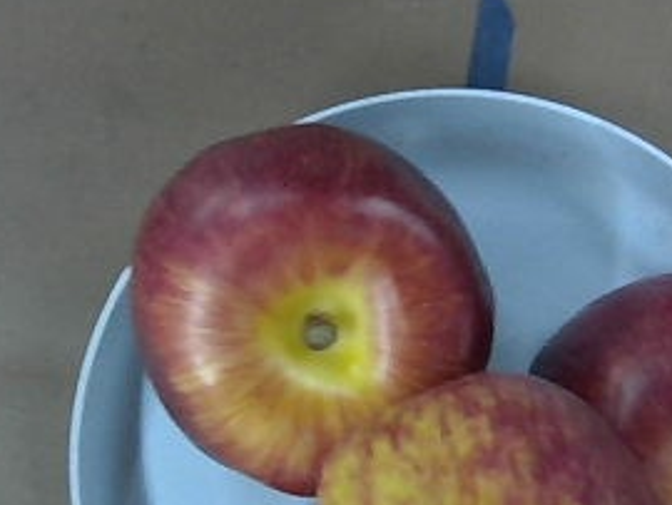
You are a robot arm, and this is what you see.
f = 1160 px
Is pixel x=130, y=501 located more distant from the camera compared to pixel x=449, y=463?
Yes
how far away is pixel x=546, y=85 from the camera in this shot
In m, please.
0.290 m
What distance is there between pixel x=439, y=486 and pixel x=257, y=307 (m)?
0.060 m
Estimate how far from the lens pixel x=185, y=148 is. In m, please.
0.289 m
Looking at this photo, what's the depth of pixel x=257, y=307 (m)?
0.222 m
